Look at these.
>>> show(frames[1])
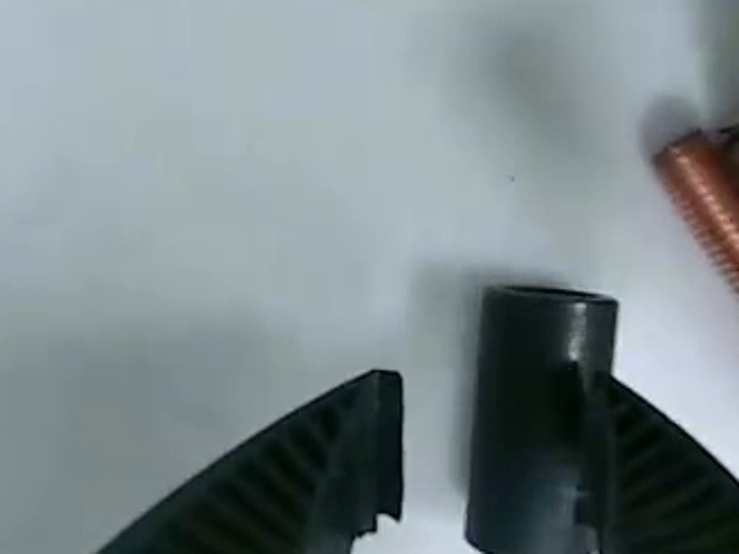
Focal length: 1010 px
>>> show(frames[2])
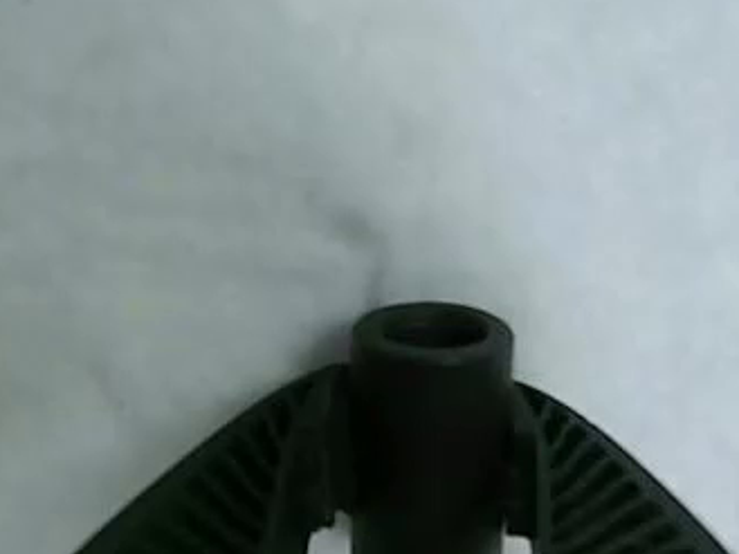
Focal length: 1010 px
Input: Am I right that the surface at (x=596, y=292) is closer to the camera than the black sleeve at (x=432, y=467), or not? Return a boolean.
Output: False
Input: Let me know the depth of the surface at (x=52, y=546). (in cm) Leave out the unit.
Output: 16.4
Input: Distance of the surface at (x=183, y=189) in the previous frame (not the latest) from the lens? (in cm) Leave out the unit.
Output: 13.9
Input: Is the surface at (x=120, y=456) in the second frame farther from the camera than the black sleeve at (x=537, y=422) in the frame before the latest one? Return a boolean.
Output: True
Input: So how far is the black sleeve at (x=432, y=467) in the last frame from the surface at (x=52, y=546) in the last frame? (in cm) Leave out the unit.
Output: 7.0
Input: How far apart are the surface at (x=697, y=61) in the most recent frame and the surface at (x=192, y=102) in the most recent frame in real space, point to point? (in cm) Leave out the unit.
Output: 7.5
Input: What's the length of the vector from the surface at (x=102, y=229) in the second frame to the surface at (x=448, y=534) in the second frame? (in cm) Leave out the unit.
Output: 6.8
